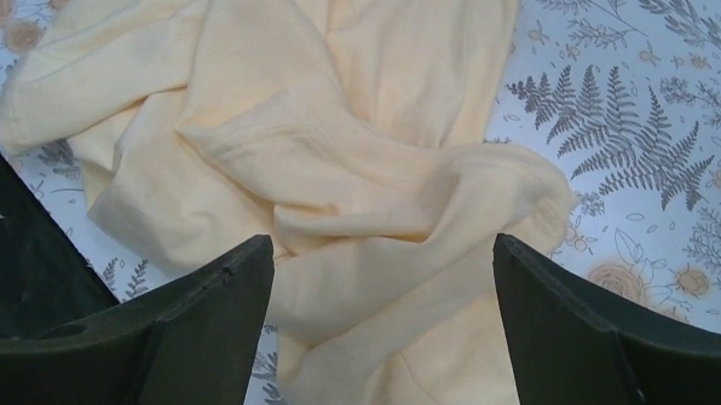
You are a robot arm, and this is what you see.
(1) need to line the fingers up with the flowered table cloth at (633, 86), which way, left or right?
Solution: right
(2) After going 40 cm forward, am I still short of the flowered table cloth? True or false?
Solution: false
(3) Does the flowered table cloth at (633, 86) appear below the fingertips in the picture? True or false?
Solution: false
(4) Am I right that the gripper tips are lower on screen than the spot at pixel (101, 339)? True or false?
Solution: false
